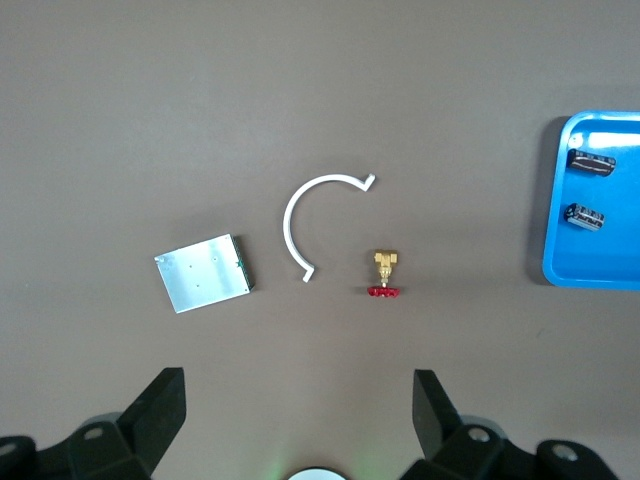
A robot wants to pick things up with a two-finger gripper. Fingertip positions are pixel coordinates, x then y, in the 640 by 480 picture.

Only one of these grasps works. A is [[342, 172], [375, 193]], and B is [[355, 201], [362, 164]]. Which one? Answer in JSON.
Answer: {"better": "B", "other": "slips"}

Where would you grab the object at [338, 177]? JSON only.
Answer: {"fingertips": [[350, 192], [351, 170]]}

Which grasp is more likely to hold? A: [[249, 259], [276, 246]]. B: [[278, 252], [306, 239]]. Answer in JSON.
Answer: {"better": "B", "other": "misses"}

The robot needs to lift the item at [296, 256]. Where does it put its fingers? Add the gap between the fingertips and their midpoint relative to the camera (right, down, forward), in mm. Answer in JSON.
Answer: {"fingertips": [[278, 225], [298, 227]], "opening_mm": 32, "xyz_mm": [-56, -29, 626]}

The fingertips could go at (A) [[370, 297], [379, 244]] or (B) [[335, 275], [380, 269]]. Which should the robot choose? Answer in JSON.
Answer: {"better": "A", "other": "finger_hits_object"}

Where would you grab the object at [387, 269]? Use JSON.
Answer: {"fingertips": [[371, 271], [396, 270]]}

